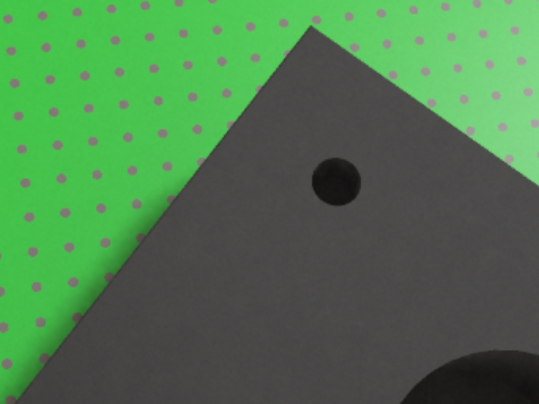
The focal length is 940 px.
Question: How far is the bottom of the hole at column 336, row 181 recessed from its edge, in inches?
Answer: 0.4

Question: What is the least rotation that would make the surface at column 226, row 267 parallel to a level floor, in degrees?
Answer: 0

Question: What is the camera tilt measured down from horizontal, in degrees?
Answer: 73

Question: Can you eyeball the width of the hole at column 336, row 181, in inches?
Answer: 0.4

